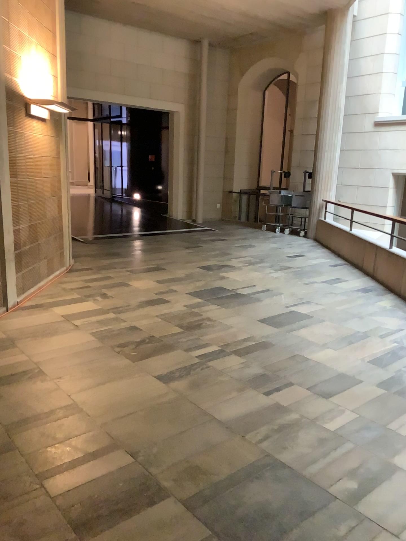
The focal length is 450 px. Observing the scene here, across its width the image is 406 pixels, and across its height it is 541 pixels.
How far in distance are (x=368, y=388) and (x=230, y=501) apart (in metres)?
1.54

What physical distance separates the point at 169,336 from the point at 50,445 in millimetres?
1746

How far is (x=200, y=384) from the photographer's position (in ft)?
10.4

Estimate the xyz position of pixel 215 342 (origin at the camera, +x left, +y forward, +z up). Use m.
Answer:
(-0.10, 3.96, -0.65)

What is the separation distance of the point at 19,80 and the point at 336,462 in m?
4.40

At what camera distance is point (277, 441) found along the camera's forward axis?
8.32 ft

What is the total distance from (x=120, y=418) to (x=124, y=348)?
1.07m

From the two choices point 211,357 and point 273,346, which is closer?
point 211,357

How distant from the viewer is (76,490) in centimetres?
211

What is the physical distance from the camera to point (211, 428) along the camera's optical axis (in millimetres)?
2646

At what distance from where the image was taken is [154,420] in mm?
2715

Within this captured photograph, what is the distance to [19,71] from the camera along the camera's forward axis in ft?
14.7

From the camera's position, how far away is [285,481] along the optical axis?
7.27 ft

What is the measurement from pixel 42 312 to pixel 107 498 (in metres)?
2.83

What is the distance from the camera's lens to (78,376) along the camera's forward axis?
324 cm

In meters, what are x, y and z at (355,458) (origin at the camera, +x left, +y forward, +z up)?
(-0.81, 2.40, -1.02)

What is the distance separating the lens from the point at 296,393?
309 cm

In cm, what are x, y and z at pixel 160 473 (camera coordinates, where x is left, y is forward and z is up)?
(22, 225, -103)

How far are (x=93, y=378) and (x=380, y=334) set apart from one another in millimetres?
2691
